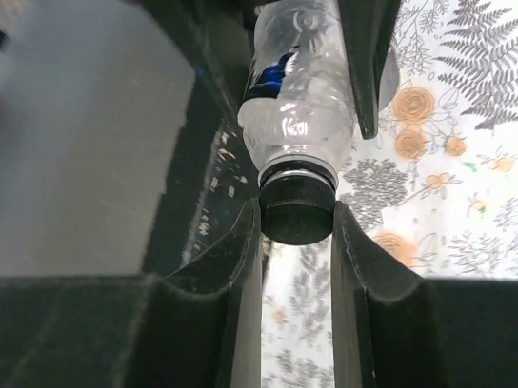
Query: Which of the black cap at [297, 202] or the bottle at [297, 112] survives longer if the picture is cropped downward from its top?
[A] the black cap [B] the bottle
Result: [A] the black cap
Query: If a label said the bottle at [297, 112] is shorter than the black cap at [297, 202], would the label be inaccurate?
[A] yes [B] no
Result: [A] yes
